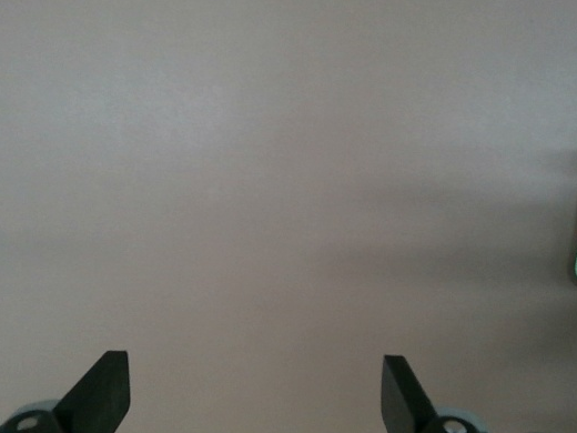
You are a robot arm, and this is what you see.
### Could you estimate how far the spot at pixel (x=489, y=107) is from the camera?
about 53.6 centimetres

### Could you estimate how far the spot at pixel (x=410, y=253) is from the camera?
about 56.5 centimetres

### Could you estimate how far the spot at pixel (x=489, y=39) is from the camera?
about 52.4 centimetres

